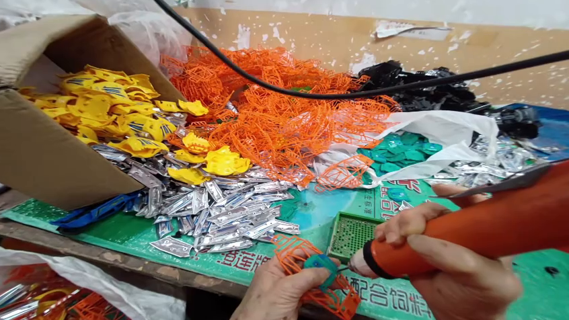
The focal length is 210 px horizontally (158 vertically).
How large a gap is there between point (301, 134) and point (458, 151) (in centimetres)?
33.9

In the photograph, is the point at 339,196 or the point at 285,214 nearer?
the point at 285,214

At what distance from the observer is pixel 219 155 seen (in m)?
0.417

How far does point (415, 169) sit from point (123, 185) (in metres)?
0.549

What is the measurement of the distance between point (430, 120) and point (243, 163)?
45.5 centimetres

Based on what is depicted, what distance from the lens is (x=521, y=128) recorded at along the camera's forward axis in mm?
611

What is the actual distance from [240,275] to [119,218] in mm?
239

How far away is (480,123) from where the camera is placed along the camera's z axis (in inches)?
16.87

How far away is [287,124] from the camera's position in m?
0.506

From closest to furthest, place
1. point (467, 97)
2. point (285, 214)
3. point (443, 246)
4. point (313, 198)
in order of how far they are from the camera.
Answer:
point (443, 246) → point (285, 214) → point (313, 198) → point (467, 97)

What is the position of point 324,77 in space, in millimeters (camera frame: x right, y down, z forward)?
(132, -363, 707)

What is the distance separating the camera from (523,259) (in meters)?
0.314

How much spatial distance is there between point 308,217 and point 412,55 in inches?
30.83

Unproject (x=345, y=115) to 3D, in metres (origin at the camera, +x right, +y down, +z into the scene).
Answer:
(0.152, -0.148, 0.530)

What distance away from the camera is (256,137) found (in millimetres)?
475

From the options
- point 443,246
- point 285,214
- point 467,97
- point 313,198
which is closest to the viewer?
point 443,246

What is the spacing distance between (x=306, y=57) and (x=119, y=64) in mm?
586

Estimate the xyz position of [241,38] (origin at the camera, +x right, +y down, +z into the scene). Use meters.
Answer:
(-0.158, -0.596, 0.804)

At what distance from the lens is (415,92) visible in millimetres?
659

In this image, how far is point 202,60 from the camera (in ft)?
2.144

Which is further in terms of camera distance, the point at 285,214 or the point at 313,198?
the point at 313,198

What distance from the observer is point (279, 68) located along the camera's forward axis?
0.686m

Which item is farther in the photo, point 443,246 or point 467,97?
point 467,97
